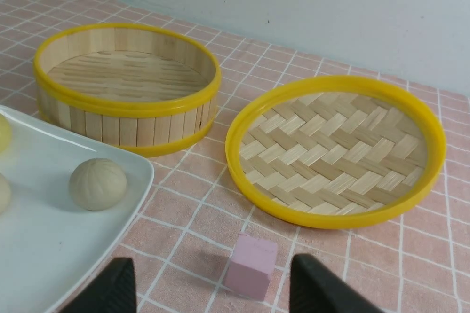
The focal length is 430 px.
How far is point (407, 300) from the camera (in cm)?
36.3
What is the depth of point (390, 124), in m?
0.479
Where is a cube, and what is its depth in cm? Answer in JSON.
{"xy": [255, 250], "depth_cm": 34.3}
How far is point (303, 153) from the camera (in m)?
0.488
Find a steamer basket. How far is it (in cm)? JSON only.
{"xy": [128, 76], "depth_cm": 56.7}
